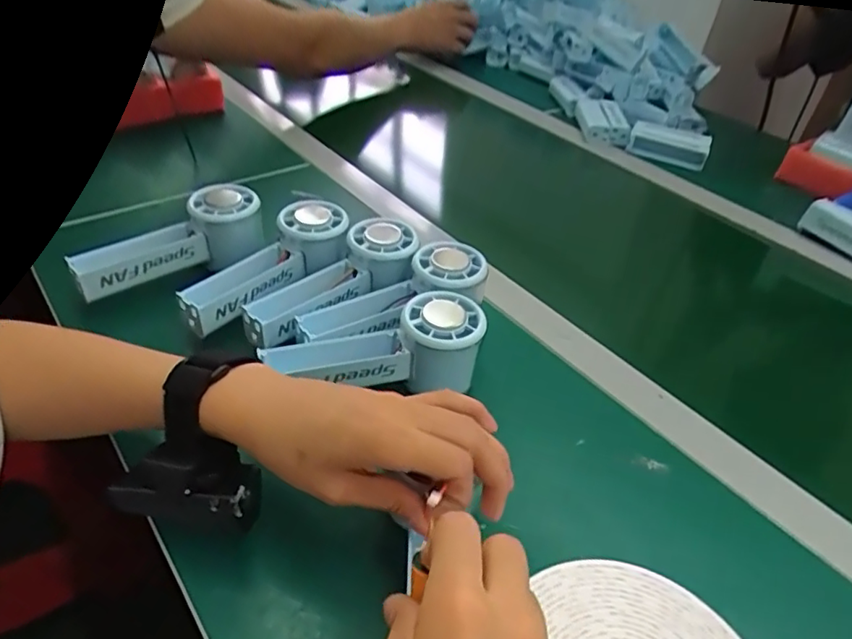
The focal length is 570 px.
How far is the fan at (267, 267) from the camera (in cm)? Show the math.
Edge pixels: (180, 310), (347, 214)
Actual size ~ 14.9 cm
Apparent size = sqrt((347 - 180)**2 + (310 - 214)**2) = 193 px
Depth = focal length * actual size / apparent size = 570 * 14.9 / 193 = 44.0 cm
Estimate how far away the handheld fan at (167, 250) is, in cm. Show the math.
Edge pixels: (77, 289), (260, 199)
Actual size ~ 16.4 cm
Apparent size = sqrt((260 - 77)**2 + (289 - 199)**2) = 204 px
Depth = focal length * actual size / apparent size = 570 * 16.4 / 204 = 45.8 cm
